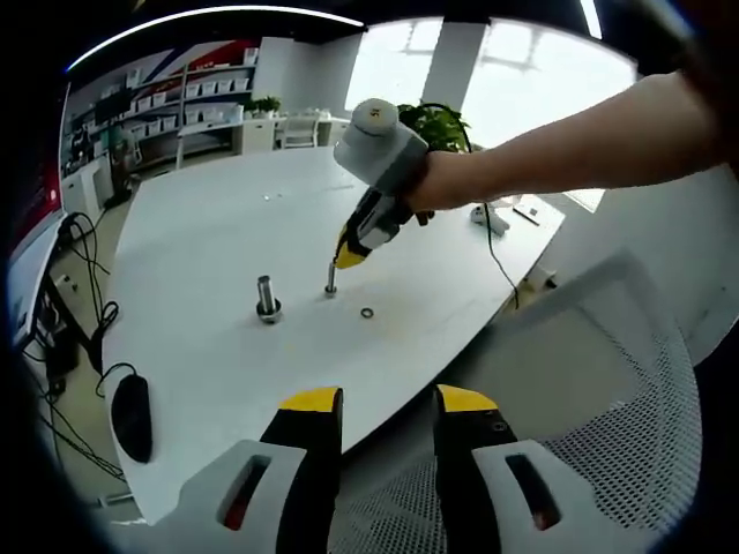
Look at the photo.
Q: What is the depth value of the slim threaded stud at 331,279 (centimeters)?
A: 36.3 cm
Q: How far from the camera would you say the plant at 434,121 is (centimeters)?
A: 92.4 cm
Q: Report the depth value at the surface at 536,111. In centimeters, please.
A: 176.1 cm
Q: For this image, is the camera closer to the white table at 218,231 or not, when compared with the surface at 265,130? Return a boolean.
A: True
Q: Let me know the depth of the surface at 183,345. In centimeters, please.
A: 23.6 cm
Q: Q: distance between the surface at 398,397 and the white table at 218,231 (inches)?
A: 19.1 in
